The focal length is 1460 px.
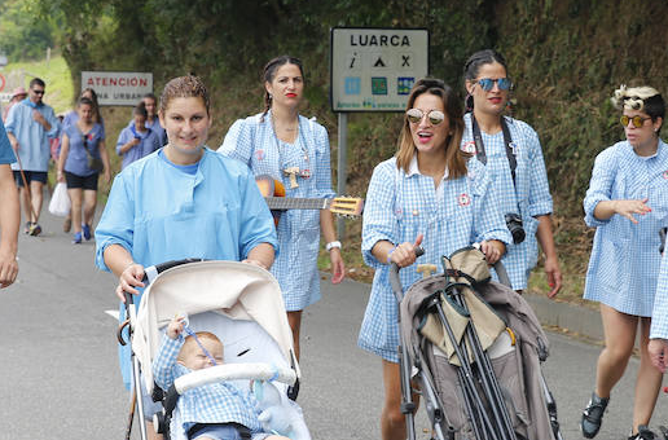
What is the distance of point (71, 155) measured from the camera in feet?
63.4

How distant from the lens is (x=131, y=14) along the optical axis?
33694 mm

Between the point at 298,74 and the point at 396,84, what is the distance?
32.1ft

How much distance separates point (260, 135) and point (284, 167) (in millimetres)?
225

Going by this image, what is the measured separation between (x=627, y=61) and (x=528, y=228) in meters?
10.6

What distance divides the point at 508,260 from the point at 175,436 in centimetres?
269

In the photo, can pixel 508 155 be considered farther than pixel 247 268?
Yes

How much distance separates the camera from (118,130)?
126 feet

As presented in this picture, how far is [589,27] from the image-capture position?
61.5 feet

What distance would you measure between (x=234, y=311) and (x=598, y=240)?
3.37m

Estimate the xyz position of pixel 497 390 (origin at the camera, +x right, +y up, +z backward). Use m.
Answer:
(0.61, -0.63, -5.41)

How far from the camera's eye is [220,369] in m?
4.93

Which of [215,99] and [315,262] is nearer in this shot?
[315,262]

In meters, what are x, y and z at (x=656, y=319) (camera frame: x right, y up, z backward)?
(1.24, -0.38, -5.59)

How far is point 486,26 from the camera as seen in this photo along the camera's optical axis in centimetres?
2106

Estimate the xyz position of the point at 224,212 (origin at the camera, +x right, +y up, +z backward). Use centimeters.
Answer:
(-42, 3, -555)

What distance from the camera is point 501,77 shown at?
23.7 ft

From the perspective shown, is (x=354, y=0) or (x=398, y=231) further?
(x=354, y=0)

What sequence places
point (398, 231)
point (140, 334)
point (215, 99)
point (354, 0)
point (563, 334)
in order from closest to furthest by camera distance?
1. point (140, 334)
2. point (398, 231)
3. point (563, 334)
4. point (354, 0)
5. point (215, 99)

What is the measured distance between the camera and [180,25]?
31.5 m

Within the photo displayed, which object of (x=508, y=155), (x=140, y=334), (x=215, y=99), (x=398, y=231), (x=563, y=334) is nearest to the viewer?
(x=140, y=334)

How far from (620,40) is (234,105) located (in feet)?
46.5

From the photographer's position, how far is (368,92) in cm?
1735
